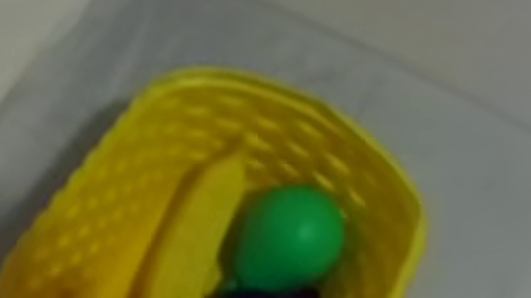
Told to pick the object farther right in the photo, which should the robot choose: the banana at (186, 245) or the green pear at (288, 236)?
A: the banana
B: the green pear
B
With a barrier placed midway between the green pear at (288, 236) and the banana at (186, 245), which side of it in the image, left or right, would the arm reach to grab the banana at (186, 245)?
A: right
B: left
B
If every pixel's x were replaced by width minus x, which side would the yellow basket at (359, 169) land on, right or left?
A: left
B: right
A
